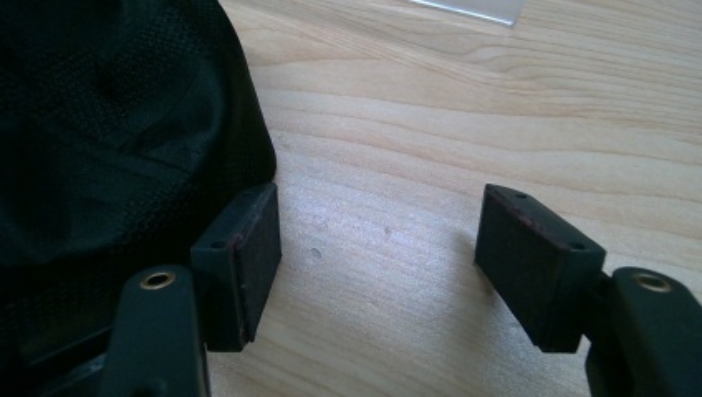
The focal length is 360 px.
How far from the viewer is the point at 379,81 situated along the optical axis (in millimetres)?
145

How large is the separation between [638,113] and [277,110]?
0.457ft

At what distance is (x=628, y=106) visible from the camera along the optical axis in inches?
5.49

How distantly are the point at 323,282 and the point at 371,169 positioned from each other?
0.140 ft

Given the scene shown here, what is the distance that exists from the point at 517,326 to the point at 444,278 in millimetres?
24

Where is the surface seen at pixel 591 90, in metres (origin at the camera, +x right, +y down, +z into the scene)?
(0.097, -0.043, 0.143)

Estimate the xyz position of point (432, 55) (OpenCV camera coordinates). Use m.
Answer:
(0.035, -0.060, 0.152)

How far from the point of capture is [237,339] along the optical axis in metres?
0.066

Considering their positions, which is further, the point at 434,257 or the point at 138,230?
the point at 434,257

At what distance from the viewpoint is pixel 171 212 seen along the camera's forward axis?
75 millimetres

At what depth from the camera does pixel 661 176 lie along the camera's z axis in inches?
4.90

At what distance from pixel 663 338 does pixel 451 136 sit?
0.306 feet

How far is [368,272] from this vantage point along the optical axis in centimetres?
10.9

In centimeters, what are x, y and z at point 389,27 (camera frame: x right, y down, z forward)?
(1.8, -7.6, 16.0)

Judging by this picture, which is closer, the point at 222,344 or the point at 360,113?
the point at 222,344

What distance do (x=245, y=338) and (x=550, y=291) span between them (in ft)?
0.194

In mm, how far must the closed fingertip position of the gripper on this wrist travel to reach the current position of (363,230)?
7

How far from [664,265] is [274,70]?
153 mm

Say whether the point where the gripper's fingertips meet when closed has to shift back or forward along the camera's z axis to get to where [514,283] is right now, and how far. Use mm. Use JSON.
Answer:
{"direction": "back", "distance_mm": 32}

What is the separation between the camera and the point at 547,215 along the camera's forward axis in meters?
0.077

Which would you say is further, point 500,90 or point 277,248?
point 500,90

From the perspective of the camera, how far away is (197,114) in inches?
3.43

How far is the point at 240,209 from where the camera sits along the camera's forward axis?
7.8 cm

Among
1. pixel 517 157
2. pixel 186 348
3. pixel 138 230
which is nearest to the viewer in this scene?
pixel 186 348

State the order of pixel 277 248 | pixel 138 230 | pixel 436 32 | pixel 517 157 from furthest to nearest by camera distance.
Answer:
pixel 436 32 → pixel 517 157 → pixel 277 248 → pixel 138 230

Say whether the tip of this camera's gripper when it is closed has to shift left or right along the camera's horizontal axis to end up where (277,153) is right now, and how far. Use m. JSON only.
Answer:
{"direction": "left", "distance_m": 0.035}

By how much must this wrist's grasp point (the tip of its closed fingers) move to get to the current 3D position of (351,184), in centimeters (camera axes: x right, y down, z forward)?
(-0.8, -1.1, 1.1)
